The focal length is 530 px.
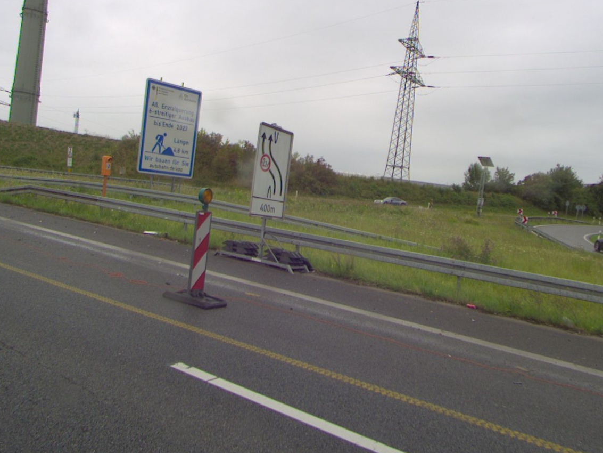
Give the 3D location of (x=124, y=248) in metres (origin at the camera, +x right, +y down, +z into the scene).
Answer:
(-3.76, 0.45, 11.23)

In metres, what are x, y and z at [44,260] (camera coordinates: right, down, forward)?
(-4.19, 0.53, 8.63)

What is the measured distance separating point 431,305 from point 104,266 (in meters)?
5.71

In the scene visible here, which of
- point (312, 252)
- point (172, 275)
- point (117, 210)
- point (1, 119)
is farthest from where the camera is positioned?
point (1, 119)

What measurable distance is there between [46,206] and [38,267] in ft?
36.5

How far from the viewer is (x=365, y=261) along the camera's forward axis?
14.4 metres

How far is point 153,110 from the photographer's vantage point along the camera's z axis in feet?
78.9

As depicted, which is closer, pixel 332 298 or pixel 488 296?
pixel 332 298

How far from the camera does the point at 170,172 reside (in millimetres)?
25121

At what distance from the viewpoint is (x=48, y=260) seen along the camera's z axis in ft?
28.6

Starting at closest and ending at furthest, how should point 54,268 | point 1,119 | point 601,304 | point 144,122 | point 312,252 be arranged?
point 54,268 < point 601,304 < point 312,252 < point 144,122 < point 1,119

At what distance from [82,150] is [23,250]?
5877cm

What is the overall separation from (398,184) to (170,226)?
6251 centimetres

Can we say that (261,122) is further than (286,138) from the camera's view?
No

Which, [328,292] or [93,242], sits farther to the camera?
[93,242]

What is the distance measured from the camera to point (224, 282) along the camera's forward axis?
8.79 meters

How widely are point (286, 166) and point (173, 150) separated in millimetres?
14194

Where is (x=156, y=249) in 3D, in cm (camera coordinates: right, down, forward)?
(-329, 49, 1200)

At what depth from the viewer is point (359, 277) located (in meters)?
11.3

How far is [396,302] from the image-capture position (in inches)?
364

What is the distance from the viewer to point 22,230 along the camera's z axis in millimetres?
12073

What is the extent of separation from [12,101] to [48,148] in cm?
2219

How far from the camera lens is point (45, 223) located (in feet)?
46.6
